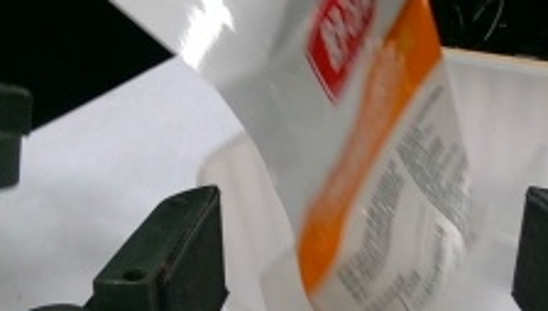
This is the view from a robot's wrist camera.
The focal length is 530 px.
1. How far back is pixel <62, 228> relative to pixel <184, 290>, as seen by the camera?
0.268 m
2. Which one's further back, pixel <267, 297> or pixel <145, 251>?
pixel <267, 297>
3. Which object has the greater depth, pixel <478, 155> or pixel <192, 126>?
pixel <192, 126>
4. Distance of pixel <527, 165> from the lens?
0.231 m
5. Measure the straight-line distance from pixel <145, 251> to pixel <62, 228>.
0.293 m
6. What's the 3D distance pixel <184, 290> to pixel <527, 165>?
0.199 m
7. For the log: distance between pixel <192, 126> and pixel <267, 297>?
0.249 m
